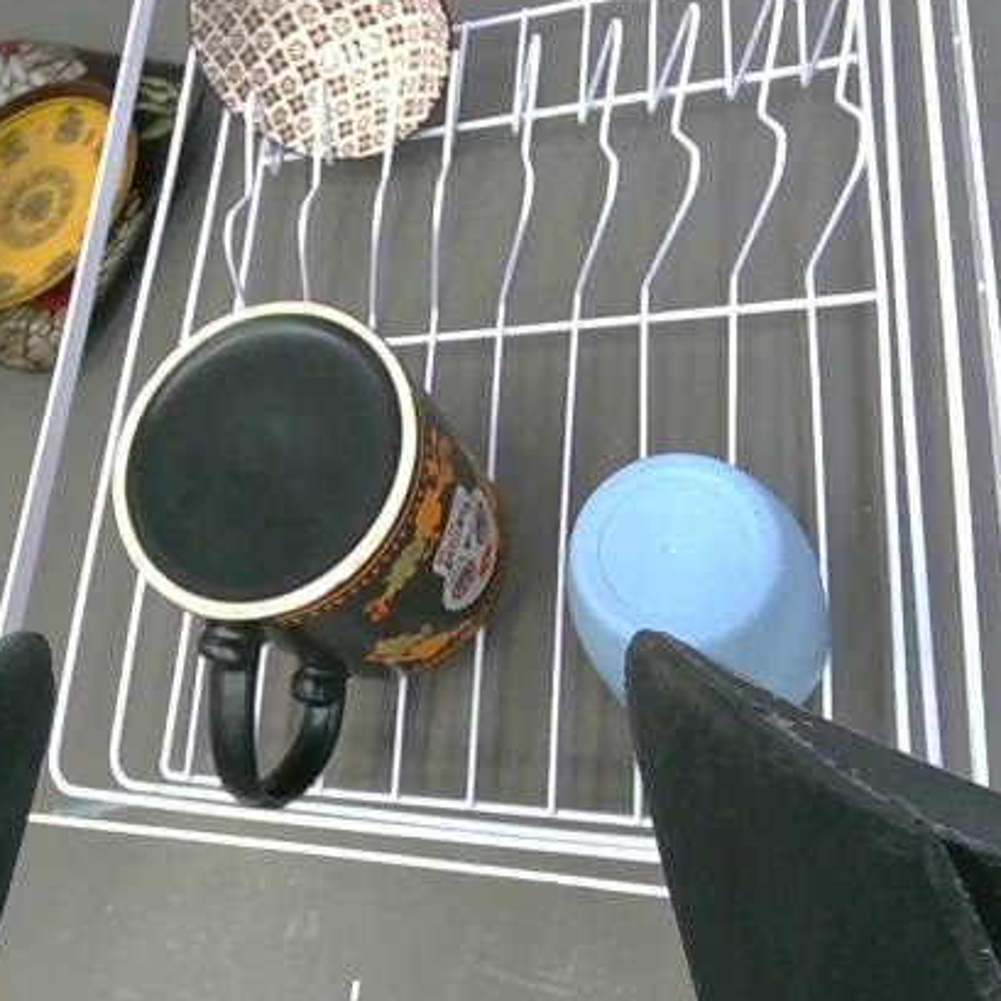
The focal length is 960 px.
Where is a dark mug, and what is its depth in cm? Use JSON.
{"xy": [299, 500], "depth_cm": 28.1}
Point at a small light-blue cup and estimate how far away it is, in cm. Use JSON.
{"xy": [686, 549], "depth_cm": 23.8}
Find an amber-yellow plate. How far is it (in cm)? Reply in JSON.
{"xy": [1, 245], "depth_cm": 56.3}
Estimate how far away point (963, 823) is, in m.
0.078
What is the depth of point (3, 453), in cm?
52.3
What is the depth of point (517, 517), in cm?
39.3
